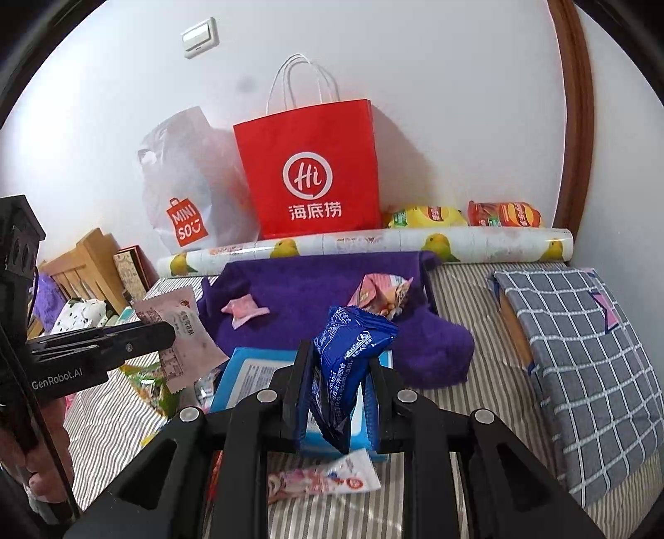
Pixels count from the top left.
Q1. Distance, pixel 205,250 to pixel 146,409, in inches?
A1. About 12.6 inches

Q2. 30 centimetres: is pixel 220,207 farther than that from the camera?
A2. Yes

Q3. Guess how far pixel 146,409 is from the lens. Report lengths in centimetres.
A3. About 23.8 centimetres

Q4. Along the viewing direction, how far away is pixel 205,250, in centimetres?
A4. About 45.6 centimetres

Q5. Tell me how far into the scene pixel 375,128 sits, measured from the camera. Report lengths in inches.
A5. About 16.9 inches

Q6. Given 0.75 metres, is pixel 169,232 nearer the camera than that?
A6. Yes

